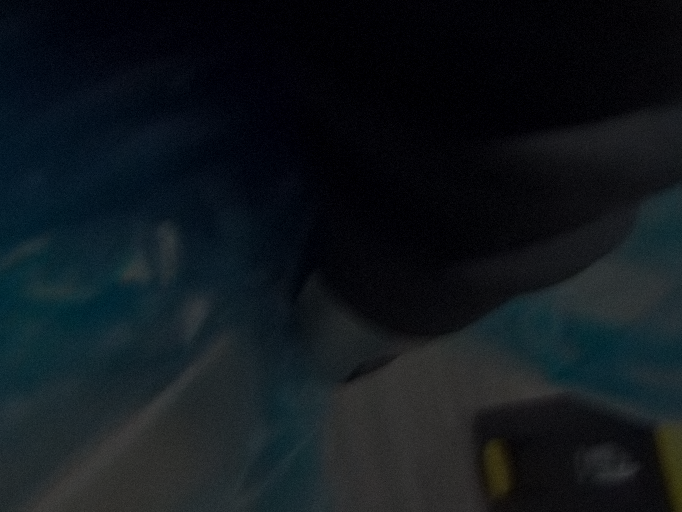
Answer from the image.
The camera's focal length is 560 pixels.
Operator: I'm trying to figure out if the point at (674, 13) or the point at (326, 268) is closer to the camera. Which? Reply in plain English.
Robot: It looks like the point at (674, 13) is nearer.
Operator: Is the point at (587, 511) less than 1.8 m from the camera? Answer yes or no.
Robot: yes
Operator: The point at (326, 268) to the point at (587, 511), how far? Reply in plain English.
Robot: That's roughly 1.445 m.
